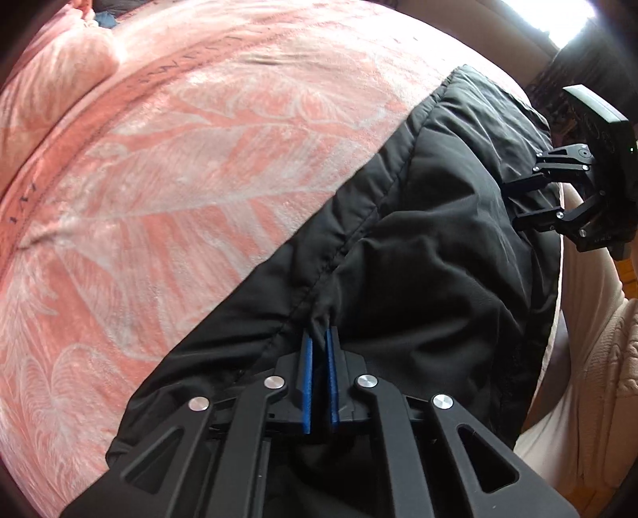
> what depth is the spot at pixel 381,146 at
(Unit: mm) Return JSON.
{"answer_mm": 185}
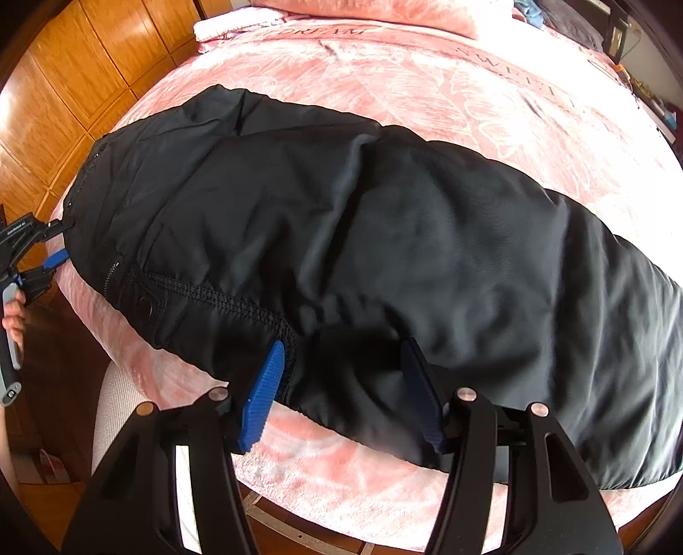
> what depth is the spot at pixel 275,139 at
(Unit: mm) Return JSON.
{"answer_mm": 162}
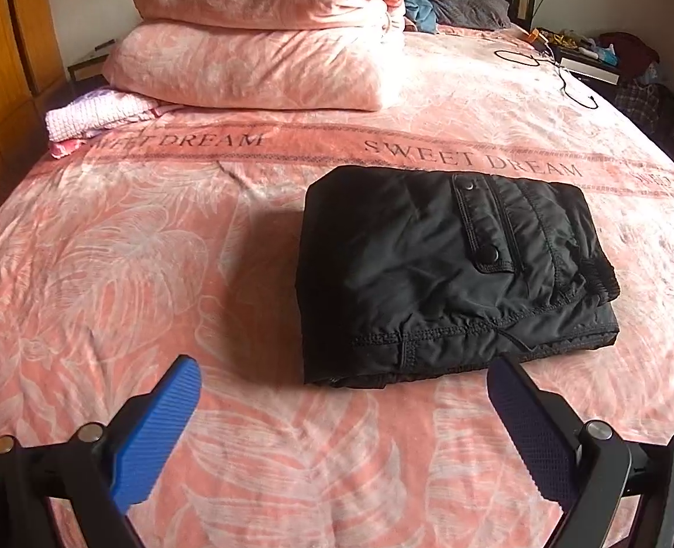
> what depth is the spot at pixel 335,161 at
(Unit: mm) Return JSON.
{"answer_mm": 527}
